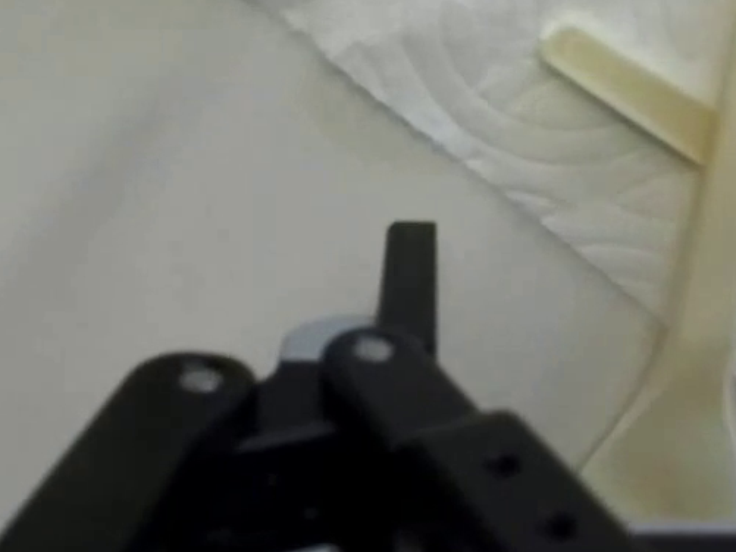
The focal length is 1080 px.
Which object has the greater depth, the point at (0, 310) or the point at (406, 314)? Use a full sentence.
For the point at (0, 310) versus the point at (406, 314), the deeper object is the point at (0, 310).
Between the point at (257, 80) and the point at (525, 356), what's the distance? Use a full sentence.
As the crow flies, the point at (257, 80) to the point at (525, 356) is 7.1 cm.
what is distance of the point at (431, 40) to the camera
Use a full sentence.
Relative to the camera, the point at (431, 40) sits at a depth of 17.0 cm.
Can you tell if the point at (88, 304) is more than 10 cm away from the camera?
Yes
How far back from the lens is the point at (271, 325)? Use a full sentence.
The distance from the camera to the point at (271, 325) is 19.4 cm.
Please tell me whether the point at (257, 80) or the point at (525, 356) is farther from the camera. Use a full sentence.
Of the point at (257, 80) and the point at (525, 356), the one sitting further away is the point at (525, 356).
